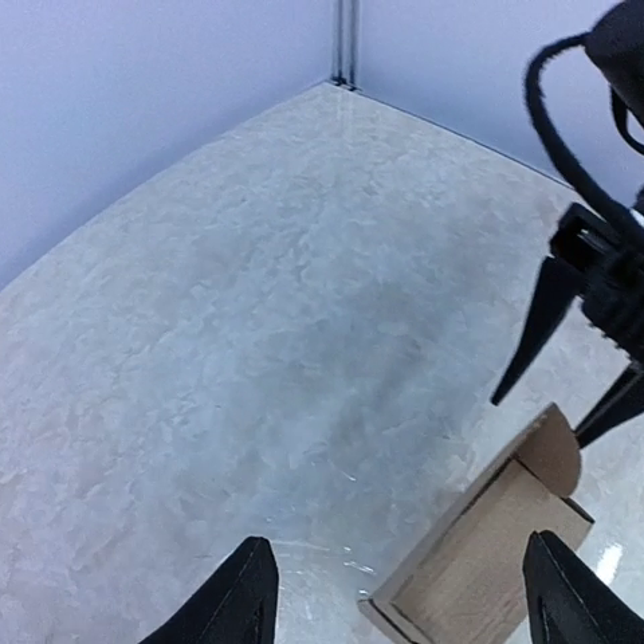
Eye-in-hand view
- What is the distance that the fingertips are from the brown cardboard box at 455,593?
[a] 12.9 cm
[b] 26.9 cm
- [a]
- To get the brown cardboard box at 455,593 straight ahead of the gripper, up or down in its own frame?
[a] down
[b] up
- [a]
